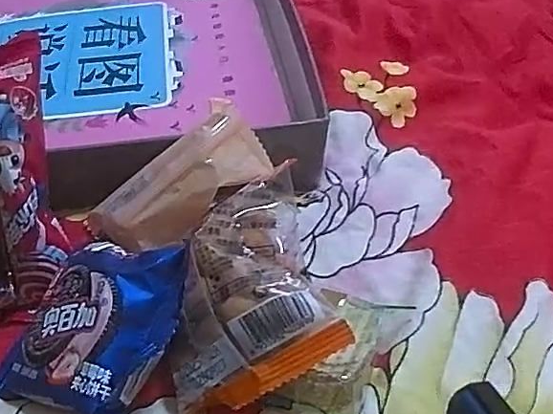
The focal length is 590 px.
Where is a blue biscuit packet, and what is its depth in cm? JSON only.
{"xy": [99, 327], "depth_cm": 17.5}
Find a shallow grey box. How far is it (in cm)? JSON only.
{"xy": [230, 70], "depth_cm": 31.5}
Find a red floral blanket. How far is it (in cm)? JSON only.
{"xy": [549, 48], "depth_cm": 33.6}
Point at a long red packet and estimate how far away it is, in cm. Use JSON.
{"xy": [13, 124], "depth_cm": 20.8}
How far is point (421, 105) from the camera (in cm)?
29.4
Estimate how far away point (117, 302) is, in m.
0.177
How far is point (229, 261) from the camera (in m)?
0.196
